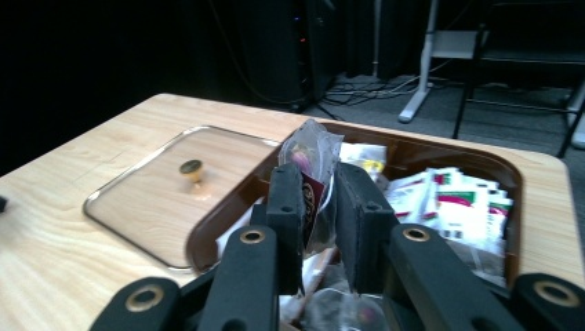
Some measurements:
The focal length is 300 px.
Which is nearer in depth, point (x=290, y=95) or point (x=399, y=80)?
Point (x=290, y=95)
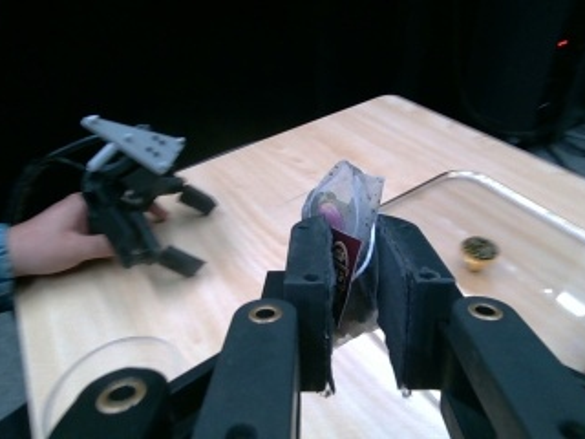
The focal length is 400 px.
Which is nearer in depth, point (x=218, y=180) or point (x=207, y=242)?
Point (x=207, y=242)
